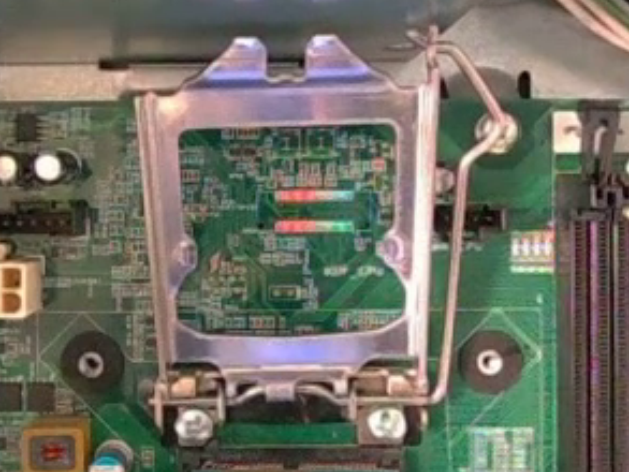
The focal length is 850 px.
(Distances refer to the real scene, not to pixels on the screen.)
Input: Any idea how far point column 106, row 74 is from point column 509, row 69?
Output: about 8.1 centimeters
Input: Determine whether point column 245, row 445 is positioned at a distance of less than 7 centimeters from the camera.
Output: no
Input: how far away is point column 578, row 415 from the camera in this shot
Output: about 16.4 centimeters
